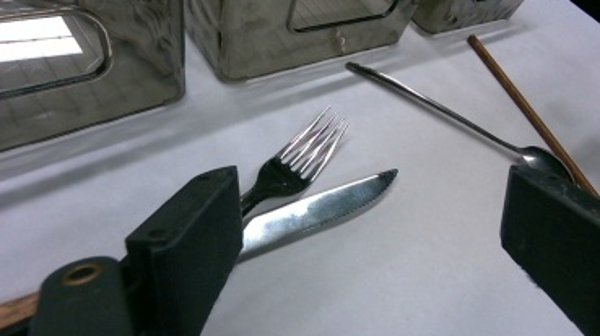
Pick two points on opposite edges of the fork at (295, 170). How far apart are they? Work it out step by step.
Actual size ≈ 2.5 cm
Opposite edges: (278, 151), (310, 185)
Size in pixels = sqrt((310 - 278)^2 + (185 - 151)^2) = 47 px
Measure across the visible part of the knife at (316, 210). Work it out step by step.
Actual size ≈ 1.6 cm
Opposite edges: (311, 197), (323, 227)
Size in pixels = sqrt((323 - 311)^2 + (227 - 197)^2) = 32 px
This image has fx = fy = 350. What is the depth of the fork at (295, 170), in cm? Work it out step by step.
Distance = focal length * actual size / size in pixels = 350 * 2.5 / 47 = 18.6 cm
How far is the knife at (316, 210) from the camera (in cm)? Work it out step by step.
Distance = focal length * actual size / size in pixels = 350 * 1.6 / 32 = 17.5 cm
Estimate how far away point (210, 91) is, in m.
0.195
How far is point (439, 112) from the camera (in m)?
0.248
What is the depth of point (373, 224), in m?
0.180
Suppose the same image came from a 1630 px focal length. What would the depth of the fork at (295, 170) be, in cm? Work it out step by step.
Distance = focal length * actual size / size in pixels = 1630 * 2.5 / 47 = 86.7 cm
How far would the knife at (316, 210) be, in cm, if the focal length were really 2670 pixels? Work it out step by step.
Distance = focal length * actual size / size in pixels = 2670 * 1.6 / 32 = 133.5 cm
